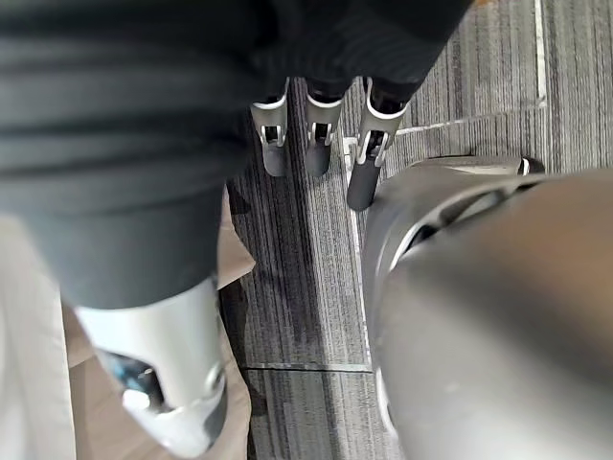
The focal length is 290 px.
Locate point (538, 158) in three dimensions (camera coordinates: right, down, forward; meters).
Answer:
(0.425, -0.146, 0.509)

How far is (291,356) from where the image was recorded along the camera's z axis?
0.680 m

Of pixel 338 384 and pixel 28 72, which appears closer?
pixel 28 72

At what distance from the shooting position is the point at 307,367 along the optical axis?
67.2 centimetres

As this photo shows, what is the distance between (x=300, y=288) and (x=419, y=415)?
57.9 cm

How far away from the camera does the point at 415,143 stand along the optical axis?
0.563 meters

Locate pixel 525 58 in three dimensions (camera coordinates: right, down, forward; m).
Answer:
(0.393, -0.316, 0.495)

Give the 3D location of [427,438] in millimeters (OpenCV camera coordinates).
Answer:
(35, 54, 78)

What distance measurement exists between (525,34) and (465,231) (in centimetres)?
61.6

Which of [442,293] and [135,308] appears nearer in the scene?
[135,308]

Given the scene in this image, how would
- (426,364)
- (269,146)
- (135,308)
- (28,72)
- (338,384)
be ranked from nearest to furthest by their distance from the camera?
1. (28,72)
2. (135,308)
3. (426,364)
4. (269,146)
5. (338,384)

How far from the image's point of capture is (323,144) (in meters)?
0.171

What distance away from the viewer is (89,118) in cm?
4.3

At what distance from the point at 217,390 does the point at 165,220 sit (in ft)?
0.177

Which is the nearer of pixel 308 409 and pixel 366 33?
pixel 366 33

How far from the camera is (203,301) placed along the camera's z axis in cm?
6.9

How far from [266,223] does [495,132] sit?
47.7 cm

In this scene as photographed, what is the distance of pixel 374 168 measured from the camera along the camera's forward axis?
6.00 inches

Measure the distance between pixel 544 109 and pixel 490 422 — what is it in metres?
0.640

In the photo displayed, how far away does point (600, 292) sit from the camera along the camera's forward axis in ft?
0.218

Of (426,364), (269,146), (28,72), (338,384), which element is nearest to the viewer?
(28,72)

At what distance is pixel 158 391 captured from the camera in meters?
0.069
